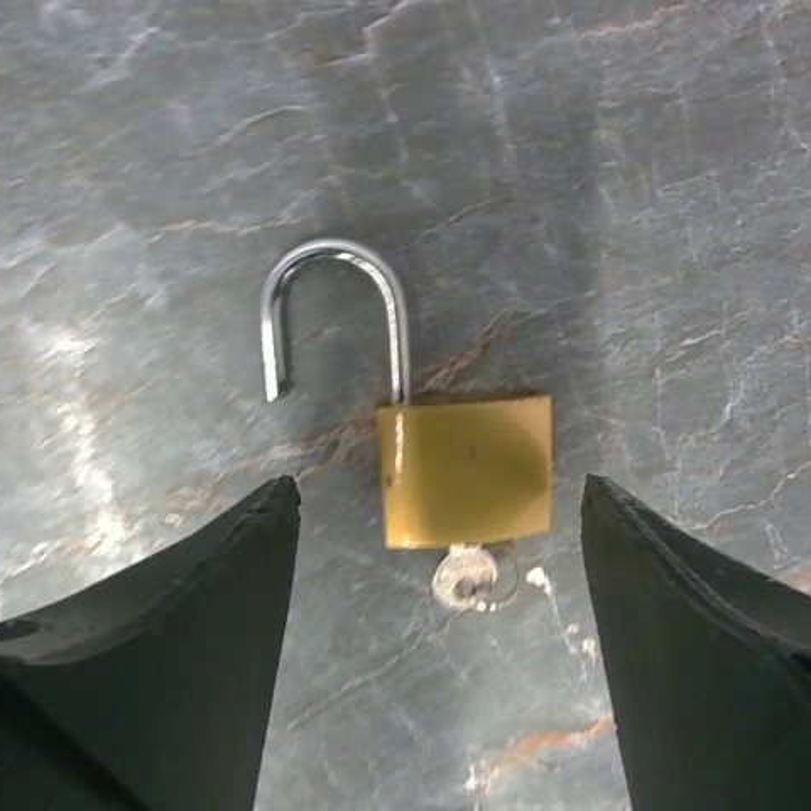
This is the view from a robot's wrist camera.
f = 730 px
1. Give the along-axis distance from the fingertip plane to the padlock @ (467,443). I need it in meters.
Approx. 0.008 metres.
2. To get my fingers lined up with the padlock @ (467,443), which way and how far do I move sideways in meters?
Right: 0.006 metres.
